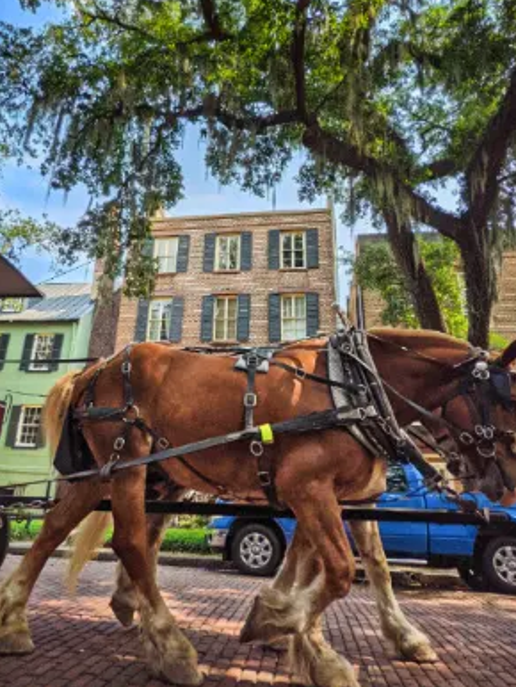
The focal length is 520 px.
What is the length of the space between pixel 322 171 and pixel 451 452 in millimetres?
7867

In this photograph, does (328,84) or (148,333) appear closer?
(328,84)

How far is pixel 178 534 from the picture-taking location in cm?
1316

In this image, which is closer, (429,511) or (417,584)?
(429,511)

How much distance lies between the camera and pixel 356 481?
12.1ft

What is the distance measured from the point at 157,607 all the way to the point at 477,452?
2459mm

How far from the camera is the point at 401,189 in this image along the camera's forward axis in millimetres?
9589

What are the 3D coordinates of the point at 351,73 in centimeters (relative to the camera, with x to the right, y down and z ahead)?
(149, -436, 822)

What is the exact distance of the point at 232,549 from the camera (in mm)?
9469

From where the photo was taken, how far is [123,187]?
34.2ft

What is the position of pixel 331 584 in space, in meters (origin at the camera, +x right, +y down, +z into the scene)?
(0.44, 1.48, 3.38)

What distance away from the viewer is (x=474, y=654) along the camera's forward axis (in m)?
4.77

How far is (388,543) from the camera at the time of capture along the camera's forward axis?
29.1 feet

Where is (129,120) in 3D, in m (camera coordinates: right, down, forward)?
(-2.53, -4.38, 9.68)

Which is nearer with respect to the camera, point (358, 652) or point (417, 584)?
point (358, 652)

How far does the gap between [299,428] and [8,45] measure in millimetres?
10215

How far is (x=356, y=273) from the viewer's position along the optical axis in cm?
1385

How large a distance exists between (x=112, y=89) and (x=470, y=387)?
8.51m

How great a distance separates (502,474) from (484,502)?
5.31 meters

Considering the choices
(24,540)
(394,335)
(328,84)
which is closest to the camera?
(394,335)

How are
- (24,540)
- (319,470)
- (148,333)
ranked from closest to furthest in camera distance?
(319,470) → (24,540) → (148,333)

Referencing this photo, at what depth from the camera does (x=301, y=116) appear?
371 inches

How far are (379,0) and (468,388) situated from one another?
22.7ft
